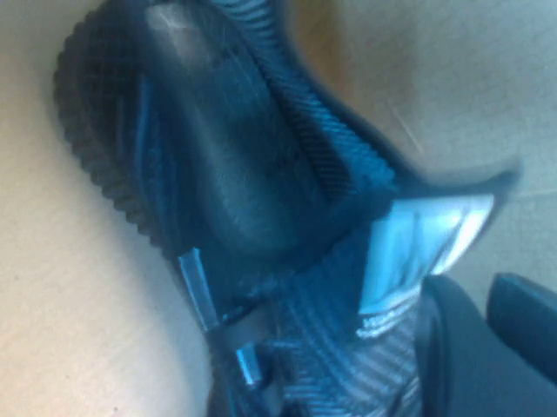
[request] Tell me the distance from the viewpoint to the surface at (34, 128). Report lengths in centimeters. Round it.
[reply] Roughly 20 cm from the viewpoint.
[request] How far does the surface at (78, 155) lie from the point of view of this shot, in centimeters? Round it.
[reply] Maybe 21 cm.
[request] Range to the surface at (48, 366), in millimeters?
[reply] 195 mm.
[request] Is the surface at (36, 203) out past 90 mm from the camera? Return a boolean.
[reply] true
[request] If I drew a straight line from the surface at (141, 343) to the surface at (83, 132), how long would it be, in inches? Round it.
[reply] They're about 3 in apart.
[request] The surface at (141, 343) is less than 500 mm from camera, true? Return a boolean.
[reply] true
